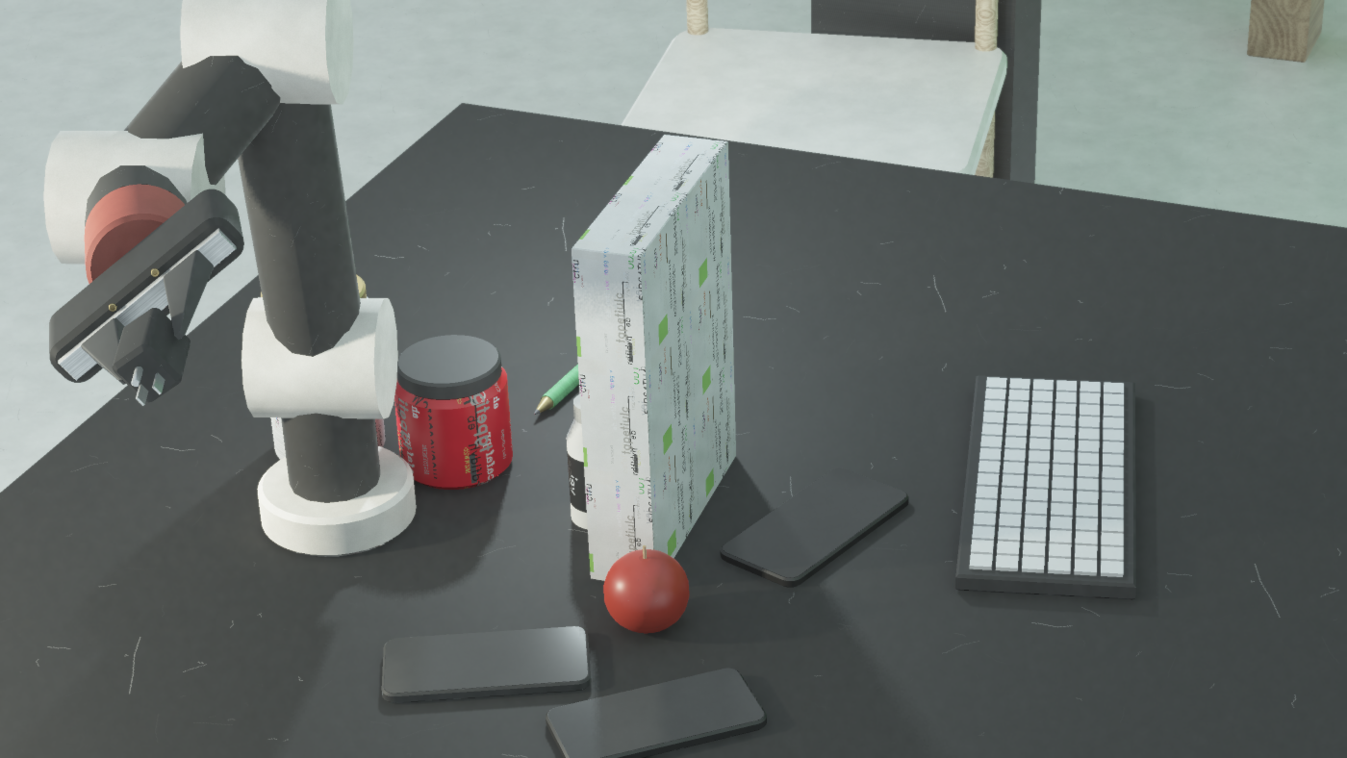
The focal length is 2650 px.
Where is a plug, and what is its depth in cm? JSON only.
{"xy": [150, 356], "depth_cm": 151.8}
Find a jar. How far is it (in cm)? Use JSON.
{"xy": [453, 412], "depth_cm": 204.5}
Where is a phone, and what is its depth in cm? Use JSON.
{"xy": [814, 527], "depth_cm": 200.5}
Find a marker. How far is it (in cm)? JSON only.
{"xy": [559, 391], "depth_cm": 219.4}
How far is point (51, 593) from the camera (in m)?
1.977
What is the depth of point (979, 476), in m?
2.044
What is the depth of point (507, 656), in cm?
187.2
